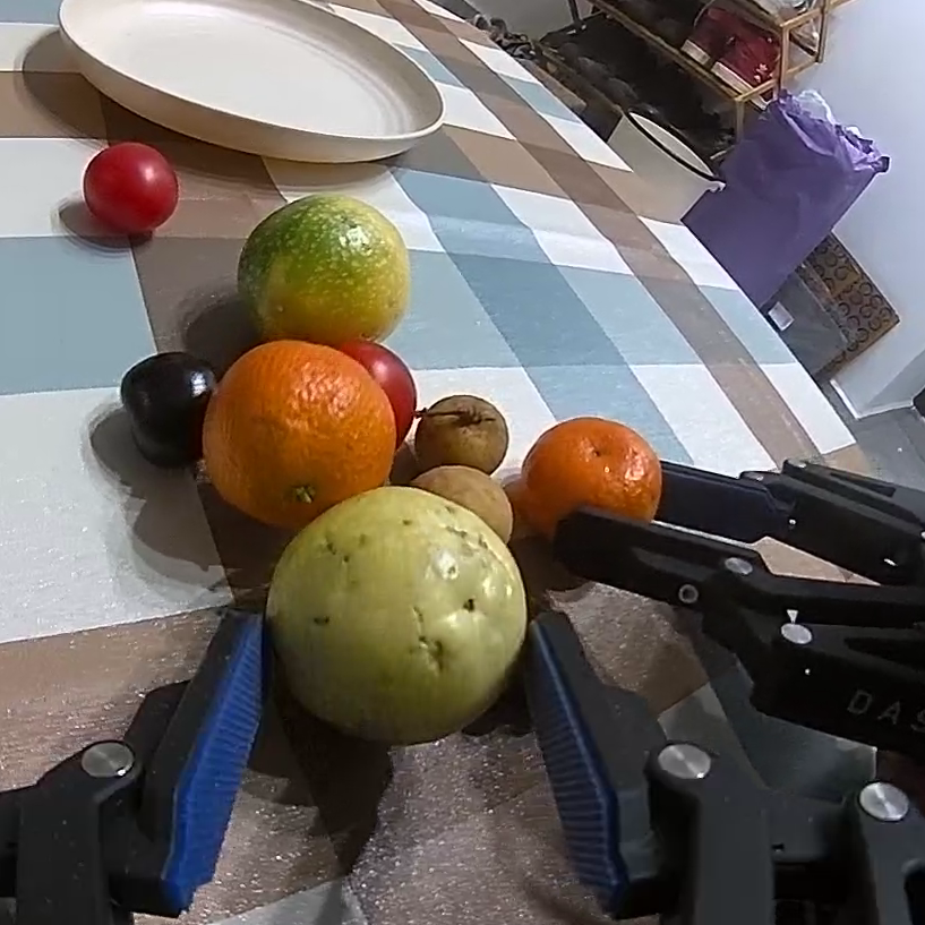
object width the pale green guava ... 1.7 inches
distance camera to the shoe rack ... 49.3 inches
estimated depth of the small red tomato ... 7.5 inches
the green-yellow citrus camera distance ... 6.8 inches
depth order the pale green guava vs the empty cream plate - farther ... the empty cream plate
